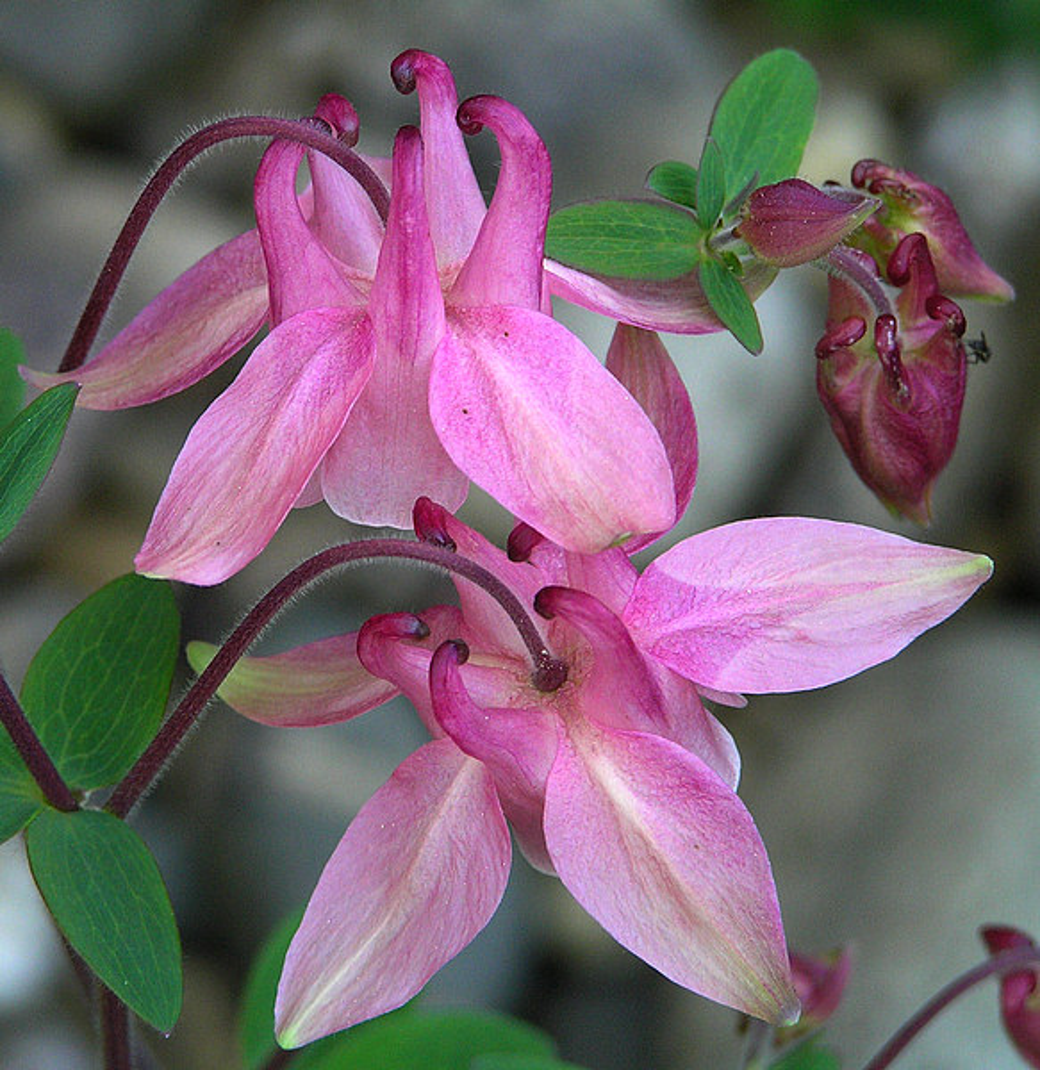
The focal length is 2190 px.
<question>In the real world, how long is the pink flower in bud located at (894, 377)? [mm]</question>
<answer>approx. 20 mm</answer>
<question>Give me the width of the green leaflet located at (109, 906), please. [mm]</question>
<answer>approx. 8 mm</answer>
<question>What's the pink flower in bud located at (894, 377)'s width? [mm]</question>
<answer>approx. 11 mm</answer>
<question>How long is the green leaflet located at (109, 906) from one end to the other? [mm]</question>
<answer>approx. 18 mm</answer>
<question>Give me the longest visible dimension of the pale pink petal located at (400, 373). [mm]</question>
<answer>approx. 26 mm</answer>
